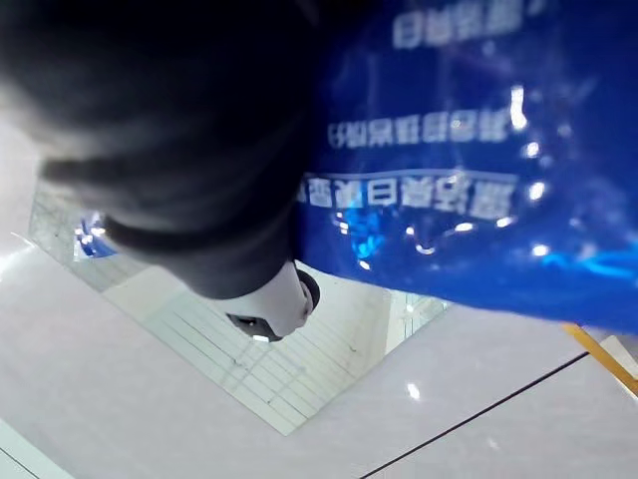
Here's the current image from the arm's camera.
1. What depth does the camera see point [418, 283] at (cm)? Number only.
10.4
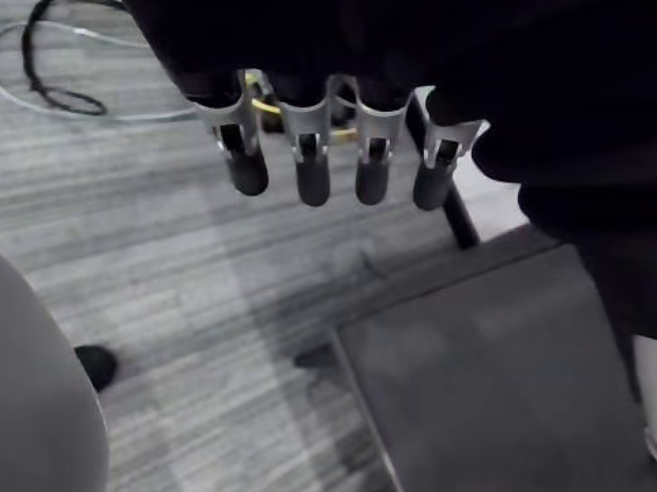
2. What depth does the camera see point [17, 62] at (cm)? Number only.
68.6
